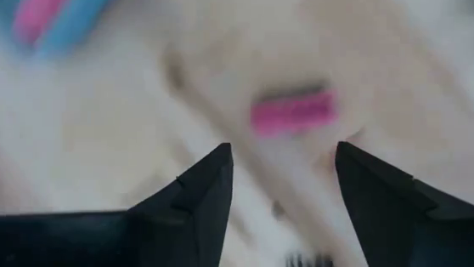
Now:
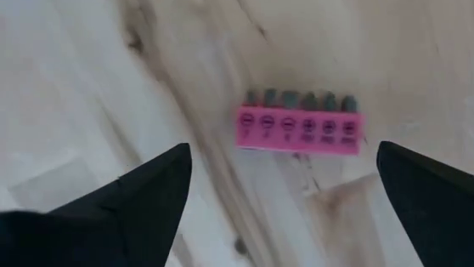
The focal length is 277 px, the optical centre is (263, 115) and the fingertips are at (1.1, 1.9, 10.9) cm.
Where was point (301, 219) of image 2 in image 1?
[317, 180]
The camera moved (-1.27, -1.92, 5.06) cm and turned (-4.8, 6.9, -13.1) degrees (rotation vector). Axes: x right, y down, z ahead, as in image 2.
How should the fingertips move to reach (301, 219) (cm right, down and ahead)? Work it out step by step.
Same point in image 1: (317, 180)
Lens distortion: small
Without the rotation = (317, 180) rotated by (4.8, -6.9, 13.1) degrees = (270, 162)
Parallax in y = 162 - 219 = -57 px
Pixels from centre = 162 - 115 = 47 px
Depth = (focal length × move down - pixels from centre × move ahead) / parallax = (277 × (-1.92) - 47 × 5.06) / (-57) = (-531.84 - 237.82) / (-57) = -769.66 / (-57) = 13.5 cm
Right of the camera = (x - centre x) × depth / focal length = (301 - 263) × 13.5 / 277 = 1.9 cm
Down from the camera = (y - centre y) × depth / focal length = (219 - 115) × 13.5 / 277 = 5.1 cm
Offset = (right, down, depth) - fingertips = (1.9, 5.1, 13.5) - (1.1, 1.9, 10.9) = (0.8, 3.2, 2.6) cm
Would closing now pinch that exact spot? no
